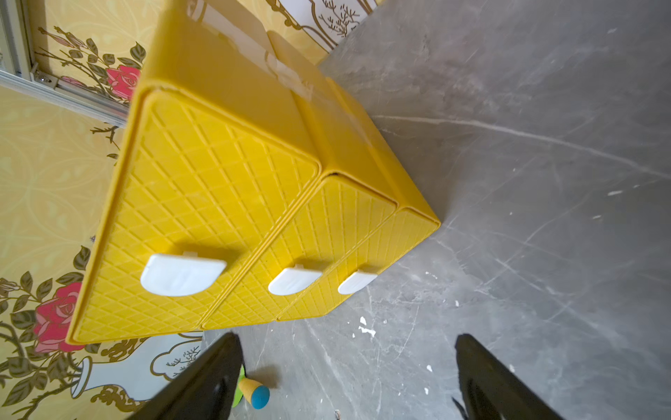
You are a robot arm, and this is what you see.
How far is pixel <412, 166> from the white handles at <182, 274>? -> approx. 8.9 inches
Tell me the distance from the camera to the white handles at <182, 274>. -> approx. 5.0 inches
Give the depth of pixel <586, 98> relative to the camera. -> approx. 6.8 inches
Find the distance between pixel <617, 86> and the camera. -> approx. 6.5 inches
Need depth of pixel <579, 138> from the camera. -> approx. 6.8 inches
